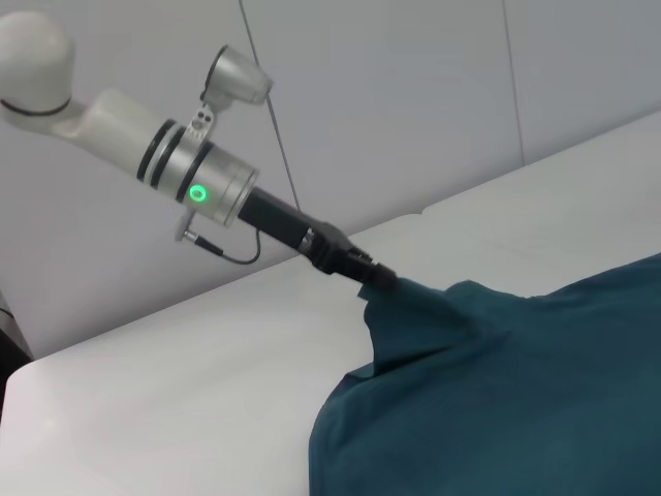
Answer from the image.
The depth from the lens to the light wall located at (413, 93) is 37.6 in.
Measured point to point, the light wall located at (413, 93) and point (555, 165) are 10.6 in apart.
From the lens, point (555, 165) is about 40.4 in away.
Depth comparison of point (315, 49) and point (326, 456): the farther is point (315, 49).
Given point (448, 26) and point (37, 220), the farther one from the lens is point (448, 26).
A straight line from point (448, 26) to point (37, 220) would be 25.2 in long.
